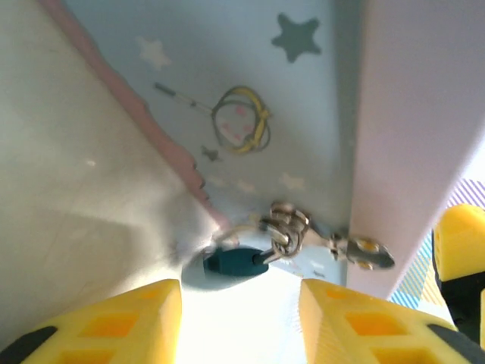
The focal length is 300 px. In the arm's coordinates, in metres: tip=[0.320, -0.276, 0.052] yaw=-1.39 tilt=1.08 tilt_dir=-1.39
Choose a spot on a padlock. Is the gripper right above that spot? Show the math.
Padlock: at (235, 261)
Where the gripper would land: (159, 262)
Offset right in the image ≈ 0.014 m
Offset up in the image ≈ -0.002 m
Image right, in the arm's axes = (cos(yaw), sin(yaw)) = (cos(-1.39), sin(-1.39)) = (0.180, -0.984)
Image up, in the arm's axes = (-sin(yaw), cos(yaw)) = (0.984, 0.180)
Move = offset right × image right + offset up × image up = 0.014 × (0.180, -0.984) + (-0.002) × (0.984, 0.180) = (0.001, -0.014) m
New position = tip + move = (0.320, -0.276) + (0.001, -0.014) = (0.321, -0.290) m
Distance to move = √(0.001² + (-0.014)²) = 0.014 m
Lined up (within 0.02 m)? 0.014 < 0.02, so yes
